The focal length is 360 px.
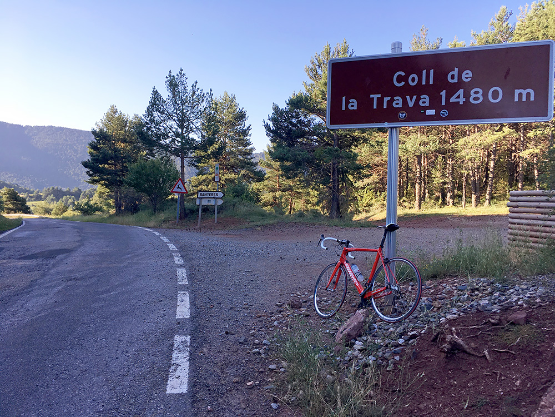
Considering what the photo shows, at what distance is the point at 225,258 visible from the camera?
8.85 metres

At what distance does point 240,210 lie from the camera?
23.4m

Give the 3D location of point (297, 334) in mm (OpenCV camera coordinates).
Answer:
(209, 1298, 3693)

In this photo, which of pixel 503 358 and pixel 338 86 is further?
pixel 338 86

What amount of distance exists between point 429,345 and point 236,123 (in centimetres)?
4199

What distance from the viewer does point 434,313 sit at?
11.6 ft

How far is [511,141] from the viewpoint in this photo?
31062 mm

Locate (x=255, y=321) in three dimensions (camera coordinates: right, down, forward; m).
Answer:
(-0.27, 1.39, 4.42)

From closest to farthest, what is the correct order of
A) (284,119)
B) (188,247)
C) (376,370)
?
(376,370) < (188,247) < (284,119)

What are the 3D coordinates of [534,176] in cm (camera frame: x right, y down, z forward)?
(1991, -247, 2769)

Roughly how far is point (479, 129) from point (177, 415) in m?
35.9

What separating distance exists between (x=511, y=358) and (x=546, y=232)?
4033mm

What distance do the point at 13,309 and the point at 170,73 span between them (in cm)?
2477

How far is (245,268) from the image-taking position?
25.0ft

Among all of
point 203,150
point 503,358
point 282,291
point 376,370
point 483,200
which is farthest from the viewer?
point 483,200

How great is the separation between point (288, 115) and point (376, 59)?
61.6ft

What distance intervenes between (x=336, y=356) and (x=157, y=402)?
5.12 feet

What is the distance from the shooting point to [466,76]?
360 centimetres

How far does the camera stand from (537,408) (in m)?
1.99

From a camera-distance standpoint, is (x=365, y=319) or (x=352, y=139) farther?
(x=352, y=139)

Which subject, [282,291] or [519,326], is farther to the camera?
[282,291]

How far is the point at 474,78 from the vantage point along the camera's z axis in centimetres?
357

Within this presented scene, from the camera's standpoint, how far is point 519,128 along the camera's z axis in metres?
29.0
